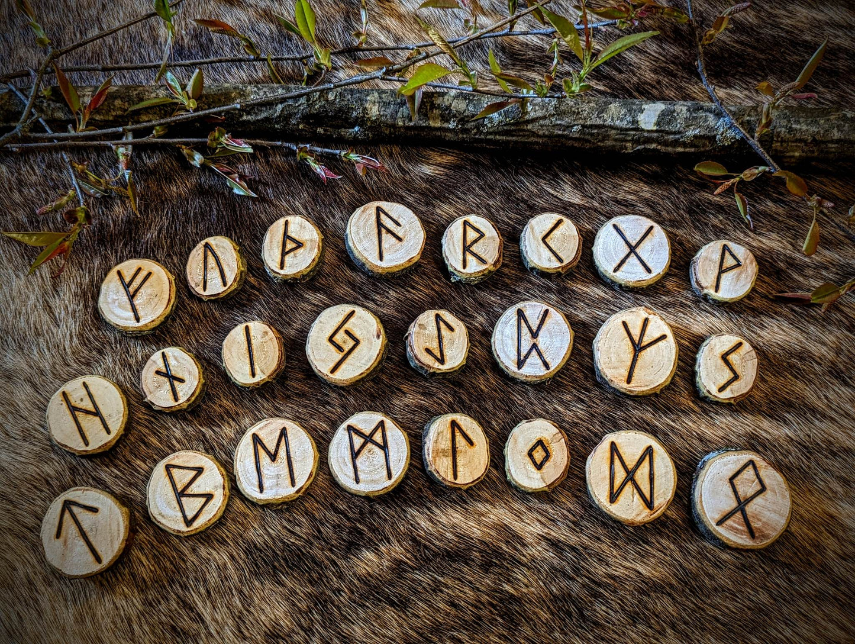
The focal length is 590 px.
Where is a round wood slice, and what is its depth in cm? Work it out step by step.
Pixel: (741, 499)
Opposite edges: (700, 463), (780, 535)
Size in the image = √((780 − 700)² + (535 − 463)²) = 108 px
Actual size ≈ 3.7 cm
Distance from the camera = focal length × actual size / size in the image = 590 × 3.7 / 108 = 20.2 cm
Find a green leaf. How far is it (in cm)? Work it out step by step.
Pixel: (622, 46)
Opposite edges: (591, 65), (658, 32)
Size in the image = √((658 − 591)² + (65 − 32)²) = 75 px
Actual size ≈ 2.5 cm
Distance from the camera = focal length × actual size / size in the image = 590 × 2.5 / 75 = 19.7 cm
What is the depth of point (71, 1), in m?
0.248
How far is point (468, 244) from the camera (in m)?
0.221
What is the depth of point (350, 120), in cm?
22.8
